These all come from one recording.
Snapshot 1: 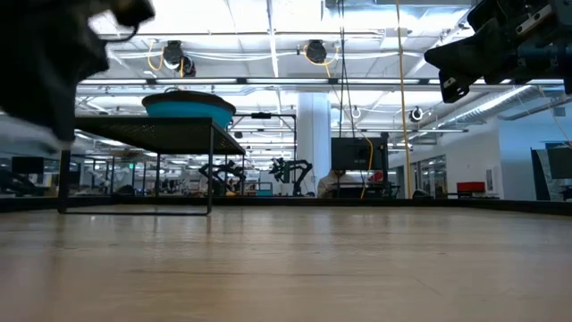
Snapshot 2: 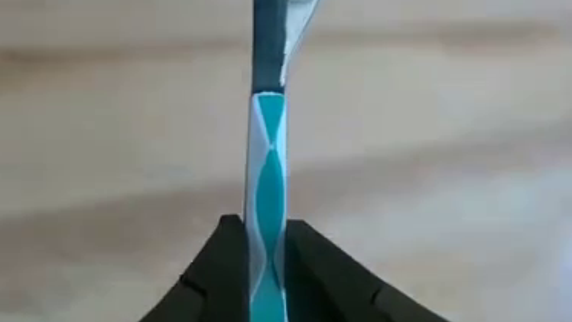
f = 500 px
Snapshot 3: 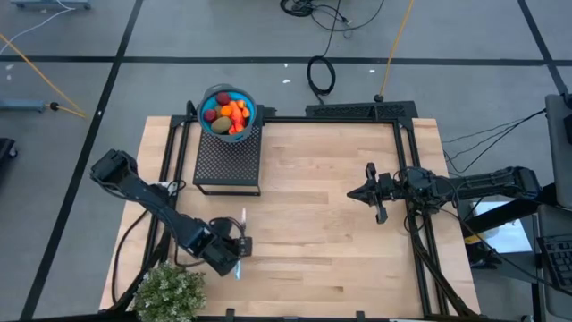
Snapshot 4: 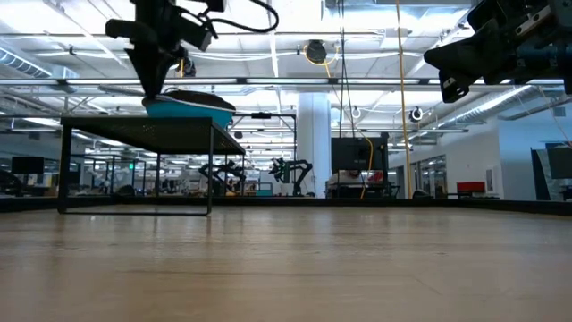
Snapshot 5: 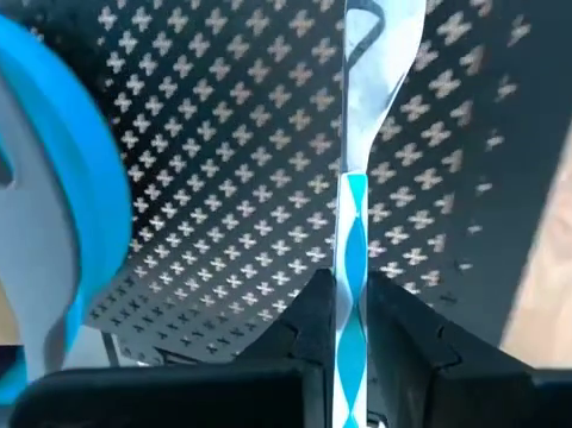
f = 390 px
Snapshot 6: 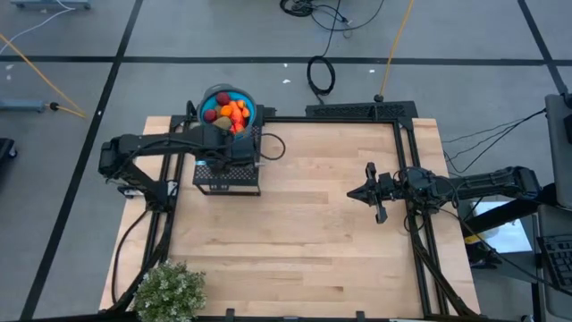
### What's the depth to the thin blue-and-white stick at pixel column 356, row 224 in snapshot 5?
0.099 metres.

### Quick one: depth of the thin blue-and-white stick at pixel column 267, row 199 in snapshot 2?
0.096 metres.

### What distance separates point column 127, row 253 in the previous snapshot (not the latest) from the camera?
0.192 metres.

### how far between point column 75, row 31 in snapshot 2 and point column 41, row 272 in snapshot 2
0.071 metres.

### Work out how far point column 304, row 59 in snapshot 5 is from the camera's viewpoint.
0.124 metres.

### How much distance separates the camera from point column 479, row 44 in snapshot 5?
0.104 metres.

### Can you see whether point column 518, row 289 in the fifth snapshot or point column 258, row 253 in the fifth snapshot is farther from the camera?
Point column 258, row 253 in the fifth snapshot.

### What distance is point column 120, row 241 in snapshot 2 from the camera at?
0.150 metres.

